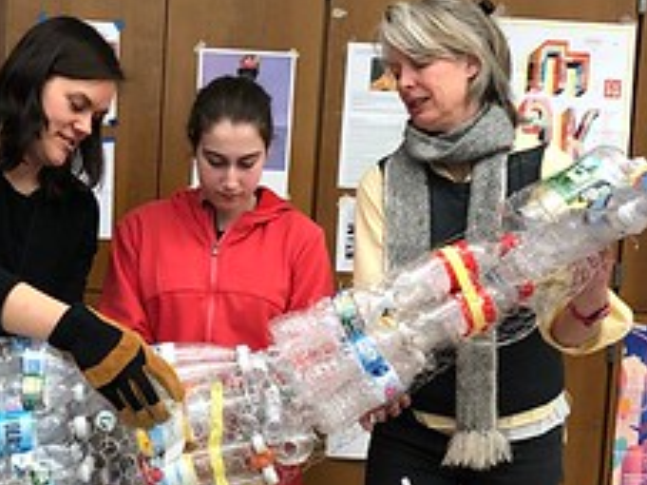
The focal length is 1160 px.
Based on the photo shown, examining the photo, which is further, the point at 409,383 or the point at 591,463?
the point at 591,463

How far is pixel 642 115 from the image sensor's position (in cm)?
333

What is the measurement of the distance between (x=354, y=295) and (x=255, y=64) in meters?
1.59

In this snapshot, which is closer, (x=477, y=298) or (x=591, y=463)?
(x=477, y=298)

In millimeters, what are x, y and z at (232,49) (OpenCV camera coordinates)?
(-245, -507, 3095)

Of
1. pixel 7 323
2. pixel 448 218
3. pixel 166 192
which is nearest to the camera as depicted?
pixel 7 323

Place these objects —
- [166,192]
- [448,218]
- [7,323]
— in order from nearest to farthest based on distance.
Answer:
1. [7,323]
2. [448,218]
3. [166,192]

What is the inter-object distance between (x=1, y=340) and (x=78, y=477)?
0.23 metres

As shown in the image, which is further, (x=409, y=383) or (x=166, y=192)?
(x=166, y=192)

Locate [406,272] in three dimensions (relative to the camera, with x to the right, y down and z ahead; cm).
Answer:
(11, 4, 165)

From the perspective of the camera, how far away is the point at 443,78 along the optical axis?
1.89 meters

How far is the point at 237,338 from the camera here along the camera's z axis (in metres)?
2.09

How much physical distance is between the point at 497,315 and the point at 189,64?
5.47 ft

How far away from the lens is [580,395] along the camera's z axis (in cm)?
331

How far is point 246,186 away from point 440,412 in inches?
20.5

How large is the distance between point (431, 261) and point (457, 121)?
14.9 inches

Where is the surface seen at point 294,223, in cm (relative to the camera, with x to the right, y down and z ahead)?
(-6, -3, 217)

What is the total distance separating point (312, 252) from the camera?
7.08 feet

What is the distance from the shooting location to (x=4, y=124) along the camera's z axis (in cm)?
177

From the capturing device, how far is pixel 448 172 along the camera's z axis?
196 centimetres

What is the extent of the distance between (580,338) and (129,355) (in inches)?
30.7

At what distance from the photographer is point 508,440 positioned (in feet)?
6.37

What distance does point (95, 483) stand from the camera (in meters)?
1.53
